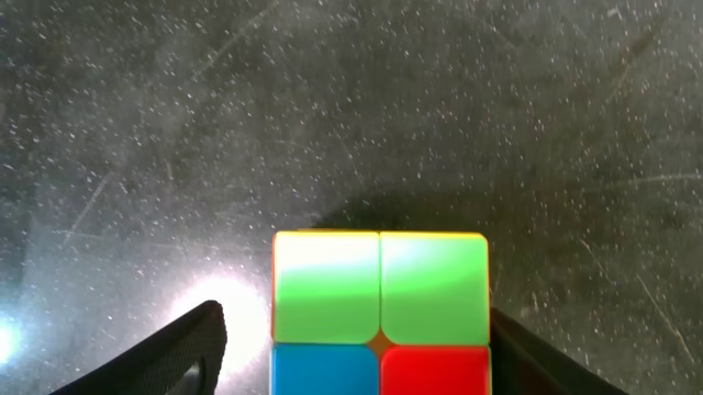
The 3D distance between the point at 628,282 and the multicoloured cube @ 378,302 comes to 104 millimetres.
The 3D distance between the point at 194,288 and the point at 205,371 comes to 59 millimetres.
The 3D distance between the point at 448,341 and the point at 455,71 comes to 100 millimetres.
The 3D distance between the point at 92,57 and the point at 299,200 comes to 102 millimetres.
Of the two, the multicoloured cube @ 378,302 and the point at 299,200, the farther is the point at 299,200.
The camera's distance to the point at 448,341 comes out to 80 millimetres.
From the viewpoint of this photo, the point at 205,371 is 80 millimetres away.
